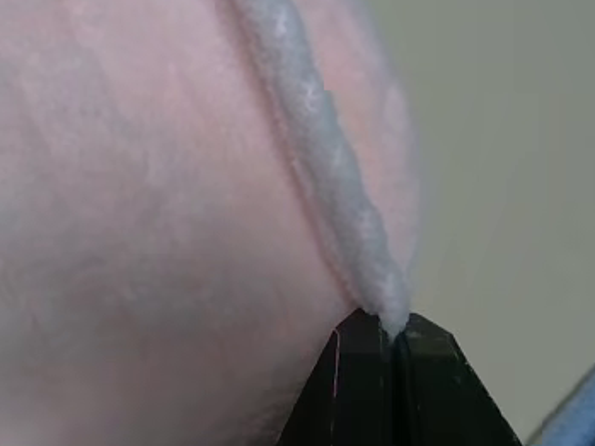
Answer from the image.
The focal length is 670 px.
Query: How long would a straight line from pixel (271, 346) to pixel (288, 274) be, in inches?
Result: Around 0.6 inches, point to point.
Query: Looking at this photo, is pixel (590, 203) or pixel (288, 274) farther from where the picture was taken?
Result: Pixel (590, 203) sits farther back.
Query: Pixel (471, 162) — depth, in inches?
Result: Pixel (471, 162) sits about 7.2 inches away.
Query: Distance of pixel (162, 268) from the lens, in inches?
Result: I'd estimate 5.1 inches.
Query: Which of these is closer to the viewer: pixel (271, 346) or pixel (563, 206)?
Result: Pixel (271, 346) is closer to the camera.
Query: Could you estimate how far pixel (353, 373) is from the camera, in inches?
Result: Approximately 4.0 inches.
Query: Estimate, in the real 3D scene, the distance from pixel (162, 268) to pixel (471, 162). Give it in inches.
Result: It comes to 3.7 inches.
